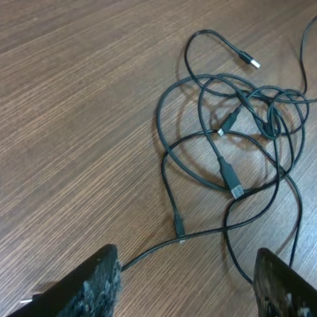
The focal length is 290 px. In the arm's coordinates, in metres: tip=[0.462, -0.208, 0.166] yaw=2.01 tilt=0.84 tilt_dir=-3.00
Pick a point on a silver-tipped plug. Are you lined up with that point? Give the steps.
Silver-tipped plug: at (236, 189)
Spot straight below the gripper: (125, 258)
Error right in the image ≈ 0.112 m
Error up in the image ≈ 0.073 m
Image right, in the arm's axes = (cos(yaw), sin(yaw)) = (cos(2.01), sin(2.01)) = (-0.425, 0.905)
Image up, in the arm's axes = (-sin(yaw), cos(yaw)) = (-0.905, -0.425)
Move = error right · image right + error up · image up = 0.112 · (-0.425, 0.905) + 0.073 · (-0.905, -0.425) = (-0.114, 0.070) m
Target = tip + move = (0.462, -0.208) + (-0.114, 0.070) = (0.348, -0.138) m
Distance to move = √((-0.114)² + 0.070²) = 0.134 m
Lined up (within 0.02 m)? 0.134 ≥ 0.02, so no
